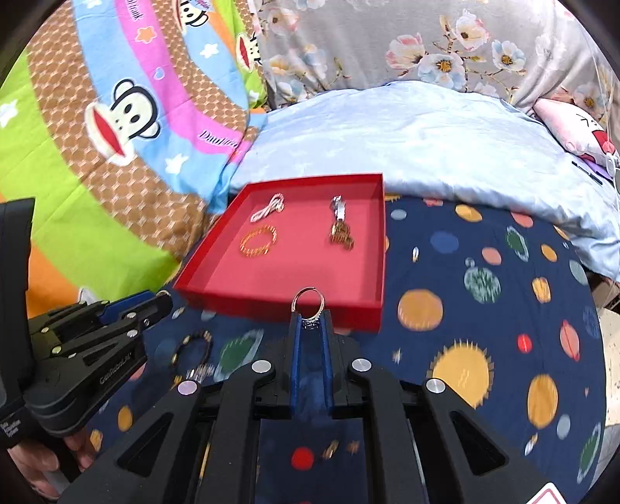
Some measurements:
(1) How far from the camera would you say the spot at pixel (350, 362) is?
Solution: 7.6 cm
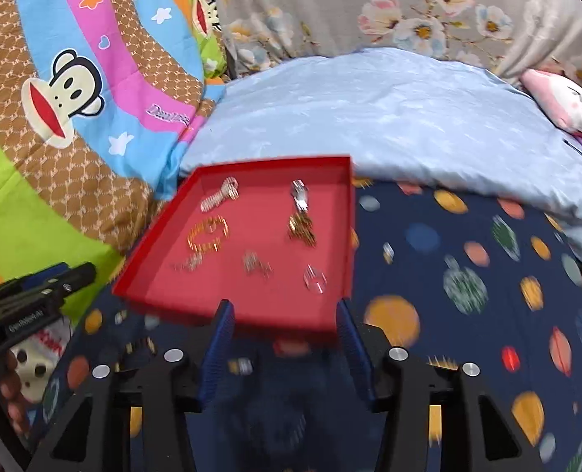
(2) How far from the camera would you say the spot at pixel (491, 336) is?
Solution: 17.4 cm
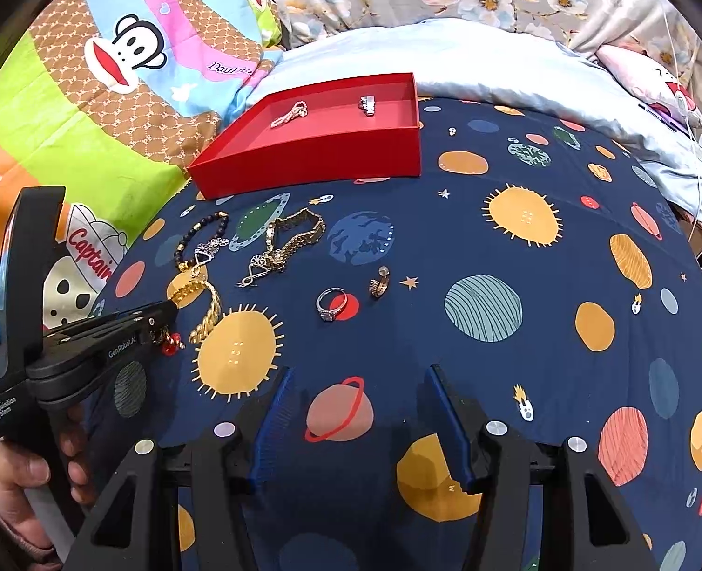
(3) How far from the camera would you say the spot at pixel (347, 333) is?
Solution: 17.1 cm
